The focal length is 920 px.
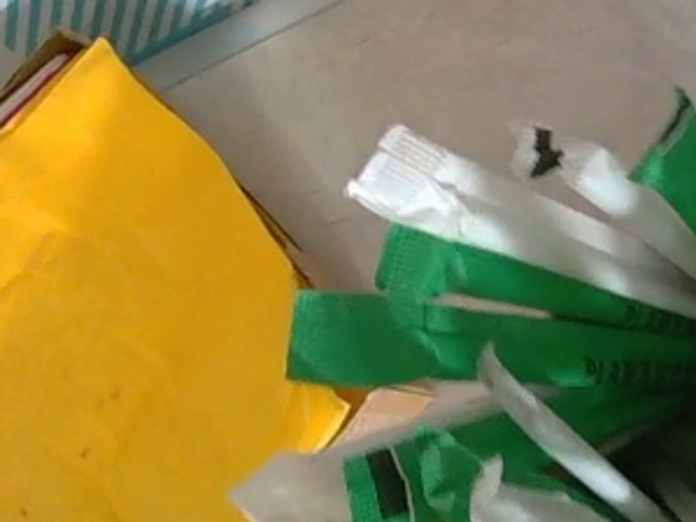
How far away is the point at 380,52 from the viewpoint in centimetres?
38.8

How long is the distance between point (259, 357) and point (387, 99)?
0.125 m

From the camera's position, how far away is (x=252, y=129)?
0.402 m

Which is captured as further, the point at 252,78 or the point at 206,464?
the point at 252,78

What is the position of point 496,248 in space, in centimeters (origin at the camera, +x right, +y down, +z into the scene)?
(2.4, -0.2, 14.3)

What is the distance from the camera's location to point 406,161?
0.128 m

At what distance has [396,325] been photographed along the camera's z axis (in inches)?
5.44

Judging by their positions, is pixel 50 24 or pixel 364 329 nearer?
pixel 364 329

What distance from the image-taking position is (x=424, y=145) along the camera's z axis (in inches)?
5.06

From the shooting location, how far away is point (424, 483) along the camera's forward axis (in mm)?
127

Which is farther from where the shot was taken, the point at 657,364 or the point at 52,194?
the point at 52,194

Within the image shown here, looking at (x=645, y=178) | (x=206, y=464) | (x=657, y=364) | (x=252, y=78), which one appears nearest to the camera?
(x=645, y=178)

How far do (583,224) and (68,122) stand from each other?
264mm

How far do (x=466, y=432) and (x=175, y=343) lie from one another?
0.223 meters

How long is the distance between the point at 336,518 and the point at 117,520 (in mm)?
235

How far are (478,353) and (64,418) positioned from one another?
25.9cm

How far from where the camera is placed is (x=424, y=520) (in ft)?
0.436

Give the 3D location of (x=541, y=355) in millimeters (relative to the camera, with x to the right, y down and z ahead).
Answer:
(35, 17, 162)

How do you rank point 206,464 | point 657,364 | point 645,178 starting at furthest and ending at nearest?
1. point 206,464
2. point 657,364
3. point 645,178

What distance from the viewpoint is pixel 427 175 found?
129 millimetres

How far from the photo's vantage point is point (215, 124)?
1.344ft

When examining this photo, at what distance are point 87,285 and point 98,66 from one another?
86mm

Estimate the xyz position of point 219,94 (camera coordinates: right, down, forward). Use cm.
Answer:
(-5.6, -7.4, 41.2)
